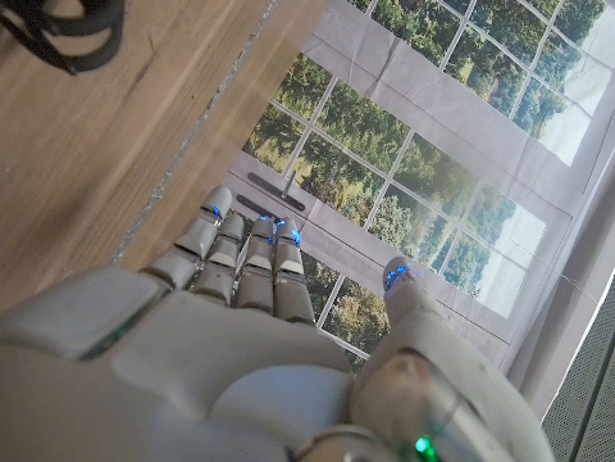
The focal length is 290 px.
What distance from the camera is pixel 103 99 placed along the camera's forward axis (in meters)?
0.151

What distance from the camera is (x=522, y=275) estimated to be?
66.5cm

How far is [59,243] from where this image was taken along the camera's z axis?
178 millimetres

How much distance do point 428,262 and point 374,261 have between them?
12.5 centimetres

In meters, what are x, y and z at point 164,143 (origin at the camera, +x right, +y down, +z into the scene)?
(-0.119, -0.067, 0.240)

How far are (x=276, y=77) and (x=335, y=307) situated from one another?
0.414 m

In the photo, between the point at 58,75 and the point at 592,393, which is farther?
the point at 592,393

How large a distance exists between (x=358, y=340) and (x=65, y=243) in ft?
1.723

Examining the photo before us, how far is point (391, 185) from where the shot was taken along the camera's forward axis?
61.7cm

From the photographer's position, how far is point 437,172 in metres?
0.638

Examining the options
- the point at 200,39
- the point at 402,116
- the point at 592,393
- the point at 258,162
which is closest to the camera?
the point at 200,39

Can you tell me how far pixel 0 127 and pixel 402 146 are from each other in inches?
24.50

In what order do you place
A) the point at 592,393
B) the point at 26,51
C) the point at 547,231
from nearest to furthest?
the point at 26,51 < the point at 547,231 < the point at 592,393

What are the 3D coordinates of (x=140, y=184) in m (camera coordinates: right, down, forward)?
(-0.138, -0.035, 0.238)

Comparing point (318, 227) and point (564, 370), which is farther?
point (564, 370)

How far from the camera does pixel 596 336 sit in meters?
1.173

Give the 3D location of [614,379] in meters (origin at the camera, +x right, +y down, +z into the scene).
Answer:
(1.147, 0.512, 1.063)

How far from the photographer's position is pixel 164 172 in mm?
271

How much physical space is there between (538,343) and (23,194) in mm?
883

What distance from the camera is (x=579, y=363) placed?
3.852 feet

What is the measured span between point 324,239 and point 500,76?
0.545 metres

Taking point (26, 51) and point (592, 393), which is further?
point (592, 393)

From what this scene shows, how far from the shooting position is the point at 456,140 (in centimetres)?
65.0
